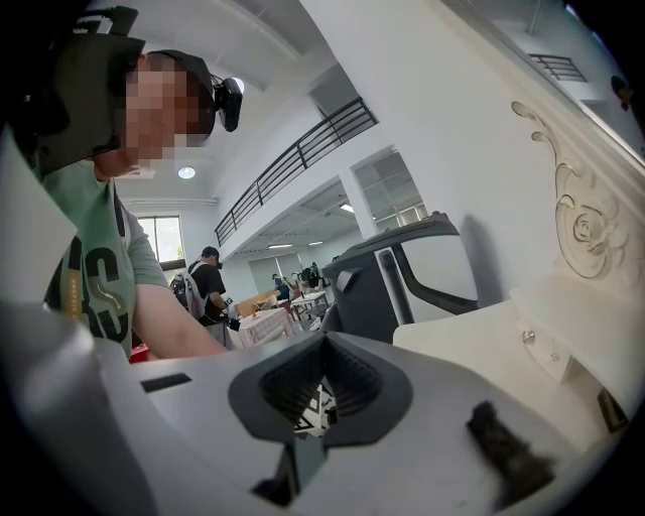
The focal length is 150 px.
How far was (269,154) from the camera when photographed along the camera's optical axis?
10.882 ft

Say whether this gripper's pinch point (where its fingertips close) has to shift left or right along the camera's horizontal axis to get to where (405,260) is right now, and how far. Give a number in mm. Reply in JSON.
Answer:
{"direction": "right", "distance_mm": 318}

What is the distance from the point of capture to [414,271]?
1.742ft

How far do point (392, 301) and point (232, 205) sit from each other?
17.445ft

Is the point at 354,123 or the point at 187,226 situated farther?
the point at 187,226

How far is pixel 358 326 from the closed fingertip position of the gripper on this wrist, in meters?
0.67

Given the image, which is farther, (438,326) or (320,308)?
(320,308)

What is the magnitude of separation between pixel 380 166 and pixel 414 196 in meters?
2.72

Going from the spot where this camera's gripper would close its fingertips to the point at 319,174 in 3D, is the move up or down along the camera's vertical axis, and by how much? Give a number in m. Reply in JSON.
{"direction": "up", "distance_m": 1.551}

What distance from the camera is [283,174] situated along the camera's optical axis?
3193mm

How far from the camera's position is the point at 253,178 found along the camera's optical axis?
369.4cm

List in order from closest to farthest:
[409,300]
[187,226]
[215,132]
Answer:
[409,300]
[215,132]
[187,226]

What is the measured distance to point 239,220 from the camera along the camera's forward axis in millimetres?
4210

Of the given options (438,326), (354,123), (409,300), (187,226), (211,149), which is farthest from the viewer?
(187,226)

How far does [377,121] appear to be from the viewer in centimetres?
194.6

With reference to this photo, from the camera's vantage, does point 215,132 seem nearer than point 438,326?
No

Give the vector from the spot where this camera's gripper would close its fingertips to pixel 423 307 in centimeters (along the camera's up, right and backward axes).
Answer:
(-14.3, 39.3, -41.0)

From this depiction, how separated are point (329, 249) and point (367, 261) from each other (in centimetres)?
491.9

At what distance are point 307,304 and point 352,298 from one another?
3.15 metres

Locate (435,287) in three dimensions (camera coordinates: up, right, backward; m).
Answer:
(-0.114, 0.423, -0.499)

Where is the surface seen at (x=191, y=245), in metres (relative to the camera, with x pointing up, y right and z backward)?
(0.415, -4.443, -4.120)

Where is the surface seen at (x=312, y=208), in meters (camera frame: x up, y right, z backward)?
(1.339, -0.322, -3.965)

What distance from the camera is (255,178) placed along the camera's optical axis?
11.986 feet

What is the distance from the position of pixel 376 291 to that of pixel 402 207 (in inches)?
201.38

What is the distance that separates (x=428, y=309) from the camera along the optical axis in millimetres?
506

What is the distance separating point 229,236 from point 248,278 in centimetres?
177.7

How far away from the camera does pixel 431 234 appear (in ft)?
1.65
